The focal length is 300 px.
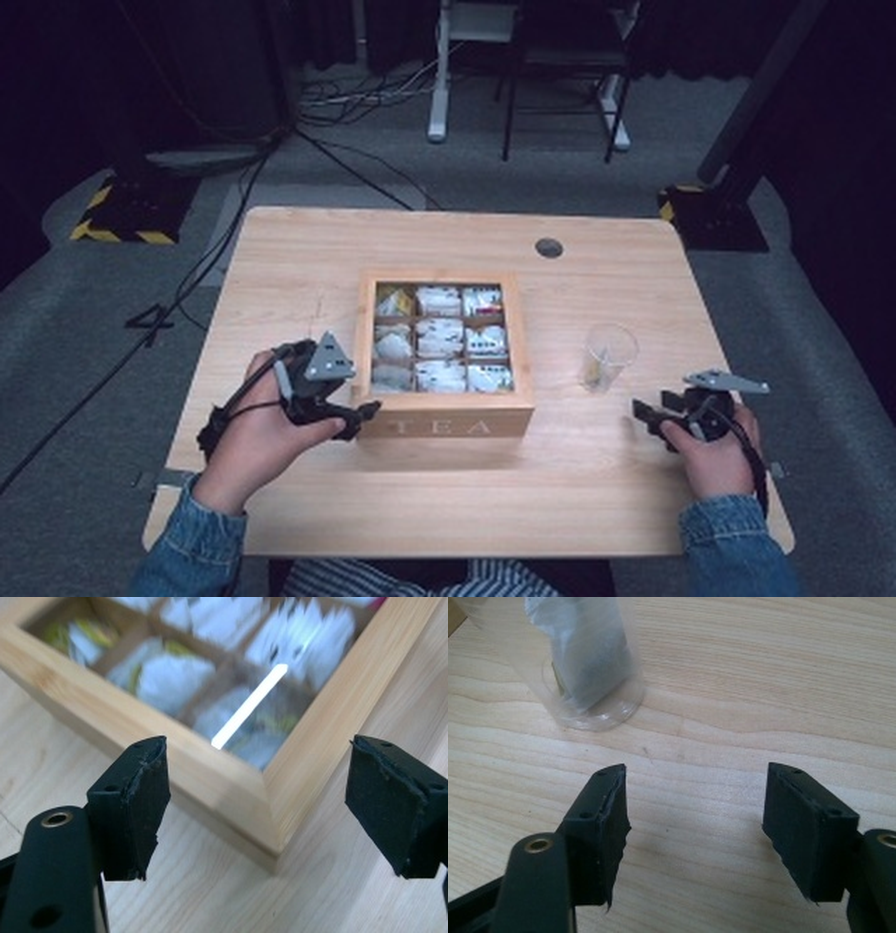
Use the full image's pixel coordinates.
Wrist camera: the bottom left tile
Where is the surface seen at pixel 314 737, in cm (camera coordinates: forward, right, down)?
(14.1, 4.3, -1.3)

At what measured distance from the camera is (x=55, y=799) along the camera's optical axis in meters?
0.233

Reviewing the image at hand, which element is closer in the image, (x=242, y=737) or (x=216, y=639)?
(x=242, y=737)

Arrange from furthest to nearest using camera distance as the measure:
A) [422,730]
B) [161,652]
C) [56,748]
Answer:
[56,748] → [422,730] → [161,652]

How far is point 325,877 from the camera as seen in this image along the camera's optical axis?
18.2 cm

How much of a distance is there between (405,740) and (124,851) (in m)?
0.210

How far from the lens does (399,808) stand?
0.255ft

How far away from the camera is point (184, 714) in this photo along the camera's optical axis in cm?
16.3

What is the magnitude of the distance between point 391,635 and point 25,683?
21.9 cm

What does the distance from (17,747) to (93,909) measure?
0.261 metres

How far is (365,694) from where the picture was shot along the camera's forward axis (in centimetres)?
14.8

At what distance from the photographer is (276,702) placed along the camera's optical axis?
176mm

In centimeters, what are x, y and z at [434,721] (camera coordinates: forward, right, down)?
(21.6, 15.6, -3.3)

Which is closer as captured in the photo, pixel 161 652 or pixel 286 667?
pixel 286 667

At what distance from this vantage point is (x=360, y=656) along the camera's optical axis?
0.515ft

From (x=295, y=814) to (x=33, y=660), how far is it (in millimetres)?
180

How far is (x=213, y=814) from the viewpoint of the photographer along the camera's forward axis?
0.133m
